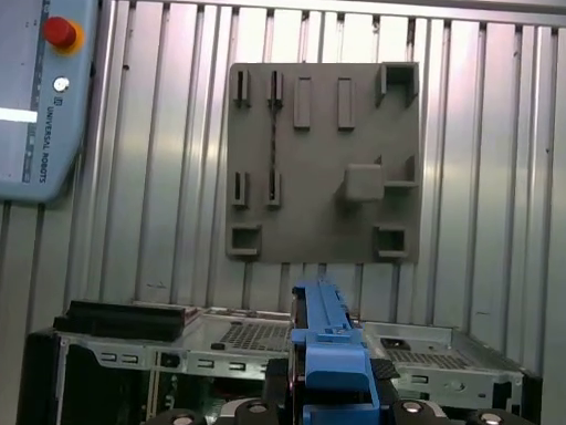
Relative to the camera, the point at <212, 244> sits at a depth of 19 inches.
From the viewpoint of this photo, the point at <482, 235> is 18 inches away.
The depth of the teach pendant at <8, 72> is 19 inches.
Looking through the camera, the point at <444, 164> is about 19 inches away.
